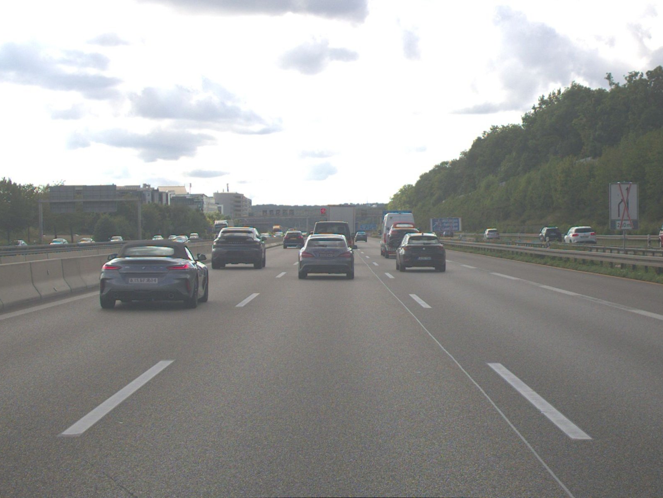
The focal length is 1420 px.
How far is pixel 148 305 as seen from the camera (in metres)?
25.8

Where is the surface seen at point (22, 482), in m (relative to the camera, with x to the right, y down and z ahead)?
(-1.88, 1.40, 8.64)

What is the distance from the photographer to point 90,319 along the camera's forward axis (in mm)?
24092

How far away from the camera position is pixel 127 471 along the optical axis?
29.6 feet

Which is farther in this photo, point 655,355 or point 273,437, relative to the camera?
point 655,355

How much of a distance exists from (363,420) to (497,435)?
50.1 inches

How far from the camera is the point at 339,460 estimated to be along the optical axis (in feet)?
31.2

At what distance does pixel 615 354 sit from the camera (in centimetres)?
1764

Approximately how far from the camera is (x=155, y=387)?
13.8 meters

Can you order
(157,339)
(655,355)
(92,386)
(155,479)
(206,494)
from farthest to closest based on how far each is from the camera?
(157,339)
(655,355)
(92,386)
(155,479)
(206,494)

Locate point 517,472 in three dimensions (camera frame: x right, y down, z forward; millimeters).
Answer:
(1194, 1422, 9107)

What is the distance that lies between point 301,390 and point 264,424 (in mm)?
2307

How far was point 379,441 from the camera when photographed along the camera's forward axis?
10.4 metres

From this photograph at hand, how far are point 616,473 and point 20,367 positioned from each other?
8528 millimetres

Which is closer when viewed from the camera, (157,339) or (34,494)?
(34,494)

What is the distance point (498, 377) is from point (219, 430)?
15.7 feet

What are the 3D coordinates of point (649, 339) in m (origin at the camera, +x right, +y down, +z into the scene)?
(4.49, 1.26, 19.97)

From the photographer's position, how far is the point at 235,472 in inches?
357

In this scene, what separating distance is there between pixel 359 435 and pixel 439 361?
629cm

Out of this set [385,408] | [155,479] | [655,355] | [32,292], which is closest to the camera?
[155,479]

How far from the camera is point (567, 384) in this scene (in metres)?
14.2

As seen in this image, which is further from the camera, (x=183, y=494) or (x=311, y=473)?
(x=311, y=473)

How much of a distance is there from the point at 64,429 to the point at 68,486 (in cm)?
245
